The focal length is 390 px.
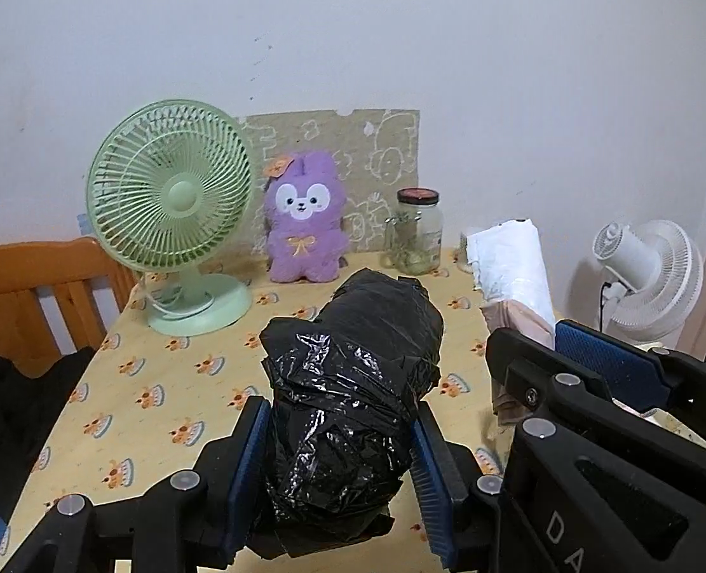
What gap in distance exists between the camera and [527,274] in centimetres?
14.7

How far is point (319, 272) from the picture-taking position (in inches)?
25.71

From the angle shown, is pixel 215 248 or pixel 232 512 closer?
pixel 232 512

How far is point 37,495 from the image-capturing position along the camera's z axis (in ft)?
0.84

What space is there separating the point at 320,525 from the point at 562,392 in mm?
66

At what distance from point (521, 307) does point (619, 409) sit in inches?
2.65

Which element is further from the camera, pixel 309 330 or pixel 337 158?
pixel 337 158

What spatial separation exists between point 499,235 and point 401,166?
0.59 m

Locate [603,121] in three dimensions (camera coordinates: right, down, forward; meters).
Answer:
(0.583, -0.389, 0.712)

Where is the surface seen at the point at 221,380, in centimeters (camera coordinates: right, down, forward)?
(-15.7, 11.1, 43.9)

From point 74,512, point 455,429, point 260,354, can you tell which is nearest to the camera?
point 74,512

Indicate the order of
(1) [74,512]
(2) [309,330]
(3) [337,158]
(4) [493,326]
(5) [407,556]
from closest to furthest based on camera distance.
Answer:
(1) [74,512] → (2) [309,330] → (4) [493,326] → (5) [407,556] → (3) [337,158]

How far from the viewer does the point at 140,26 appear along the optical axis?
0.51 metres

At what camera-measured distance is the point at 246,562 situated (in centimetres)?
24.0

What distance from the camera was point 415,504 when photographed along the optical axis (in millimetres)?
292

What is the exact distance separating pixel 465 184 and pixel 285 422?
736mm

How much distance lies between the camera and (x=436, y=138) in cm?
69.7

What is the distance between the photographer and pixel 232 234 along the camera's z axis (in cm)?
50.8

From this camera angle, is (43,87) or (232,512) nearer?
(232,512)

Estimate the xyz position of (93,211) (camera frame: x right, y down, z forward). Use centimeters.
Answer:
(-29.0, -8.9, 36.5)

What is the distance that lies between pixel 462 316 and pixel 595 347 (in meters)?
0.44

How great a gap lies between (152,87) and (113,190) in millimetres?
331

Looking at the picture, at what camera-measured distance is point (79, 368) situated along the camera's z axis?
2.384 feet
